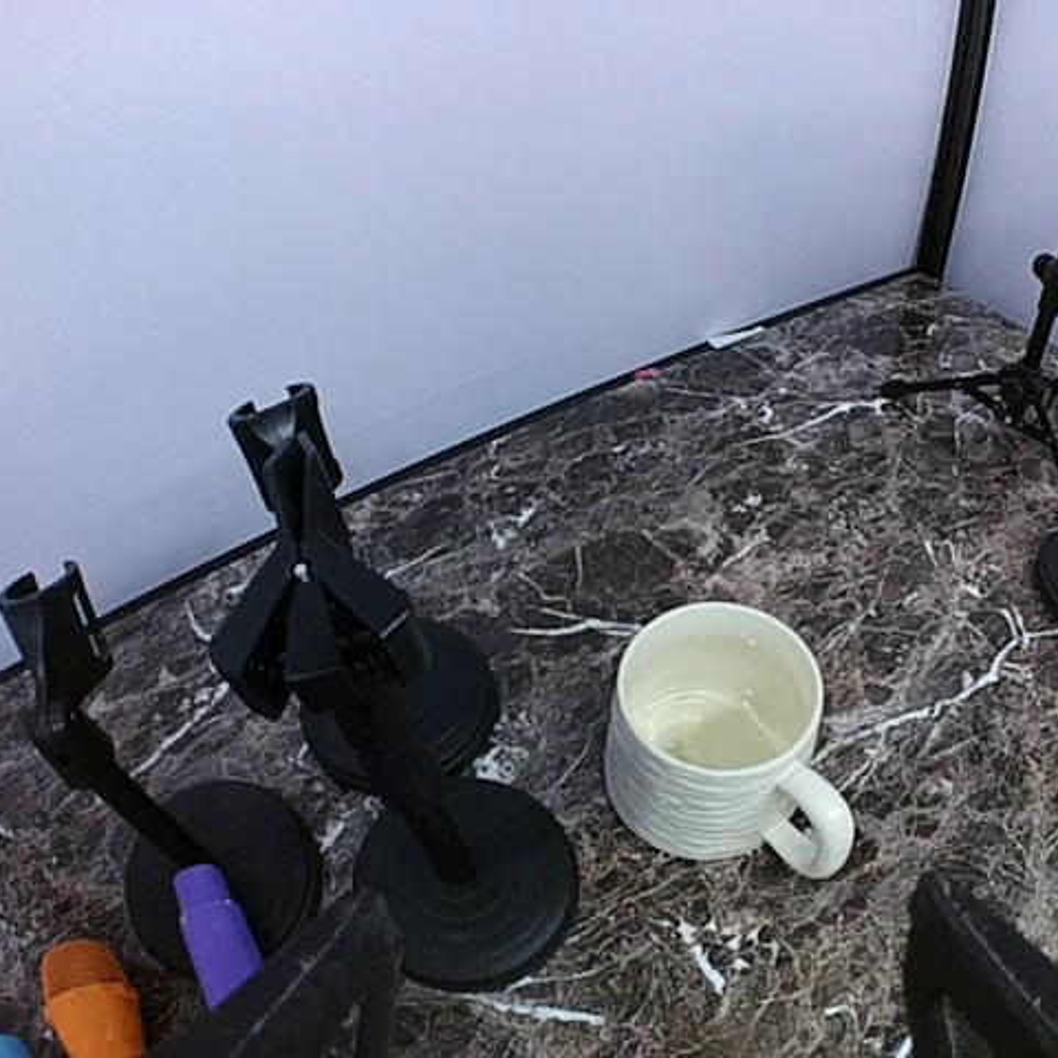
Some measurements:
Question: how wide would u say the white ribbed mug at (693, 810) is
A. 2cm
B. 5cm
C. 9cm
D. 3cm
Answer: C.

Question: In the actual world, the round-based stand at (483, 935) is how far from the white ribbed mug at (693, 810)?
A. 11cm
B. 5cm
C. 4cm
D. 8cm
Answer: A.

